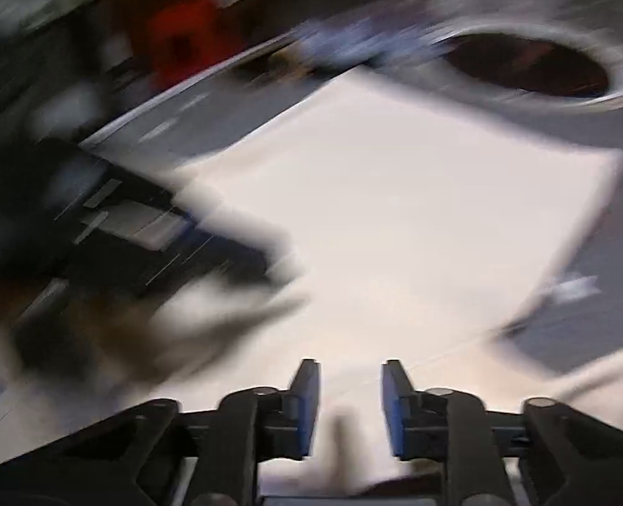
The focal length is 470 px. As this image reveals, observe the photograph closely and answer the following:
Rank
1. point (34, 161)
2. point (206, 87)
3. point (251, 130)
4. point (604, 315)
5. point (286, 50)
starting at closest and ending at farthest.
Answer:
point (34, 161), point (604, 315), point (251, 130), point (286, 50), point (206, 87)

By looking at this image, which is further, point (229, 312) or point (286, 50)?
point (286, 50)

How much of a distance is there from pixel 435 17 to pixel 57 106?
177.9cm

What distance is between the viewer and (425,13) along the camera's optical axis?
0.648 metres

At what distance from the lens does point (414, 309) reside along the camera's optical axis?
24.0 centimetres

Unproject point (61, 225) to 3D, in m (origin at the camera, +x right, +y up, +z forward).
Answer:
(-0.100, 0.011, 0.167)

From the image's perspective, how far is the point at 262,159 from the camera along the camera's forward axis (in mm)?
370

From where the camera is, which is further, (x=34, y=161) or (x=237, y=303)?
(x=237, y=303)

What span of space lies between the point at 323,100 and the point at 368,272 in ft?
0.737

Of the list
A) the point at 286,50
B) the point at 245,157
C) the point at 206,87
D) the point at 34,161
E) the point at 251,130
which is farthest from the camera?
the point at 206,87

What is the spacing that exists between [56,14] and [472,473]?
1933 mm

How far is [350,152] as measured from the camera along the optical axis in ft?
1.180

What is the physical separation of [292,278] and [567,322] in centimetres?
15.9

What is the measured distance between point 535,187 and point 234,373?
9.13 inches

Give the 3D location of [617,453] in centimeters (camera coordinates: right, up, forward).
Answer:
(5.0, -3.3, 5.9)

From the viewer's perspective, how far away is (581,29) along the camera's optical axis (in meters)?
0.553

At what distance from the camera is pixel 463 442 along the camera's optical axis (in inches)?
2.89

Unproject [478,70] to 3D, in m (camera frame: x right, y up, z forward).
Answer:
(0.184, 0.206, 0.468)

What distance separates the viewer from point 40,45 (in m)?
1.558

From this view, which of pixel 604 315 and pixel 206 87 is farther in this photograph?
pixel 206 87

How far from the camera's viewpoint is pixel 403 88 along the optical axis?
448mm

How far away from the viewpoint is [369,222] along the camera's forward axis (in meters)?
0.298

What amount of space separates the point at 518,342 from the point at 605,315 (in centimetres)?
5.7
